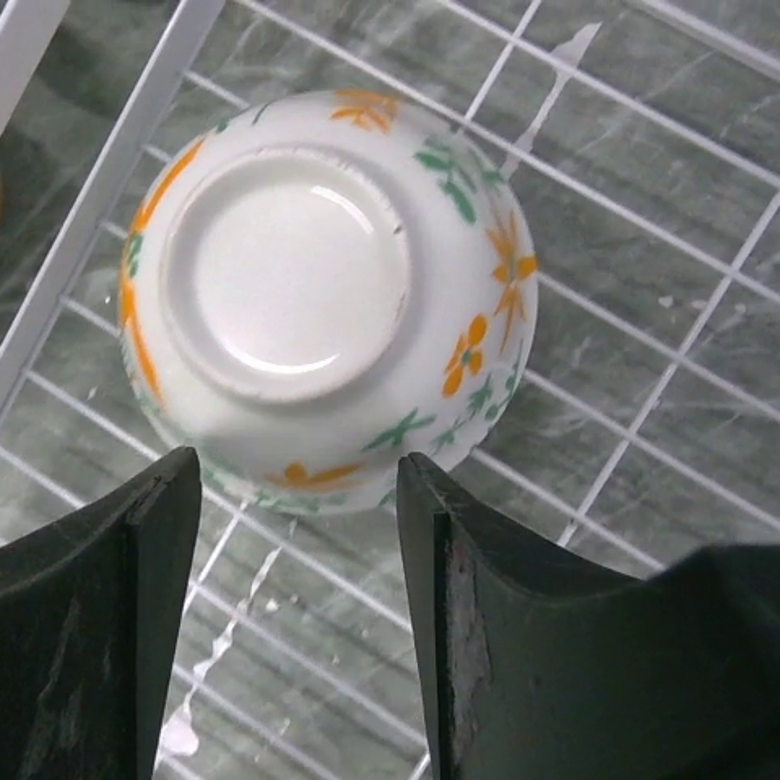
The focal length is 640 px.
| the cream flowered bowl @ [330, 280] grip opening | 10.3 centimeters |
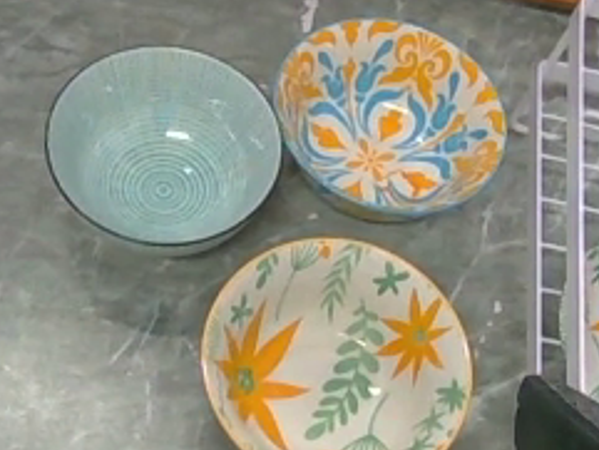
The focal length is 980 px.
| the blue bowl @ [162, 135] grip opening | 11.0 centimeters |
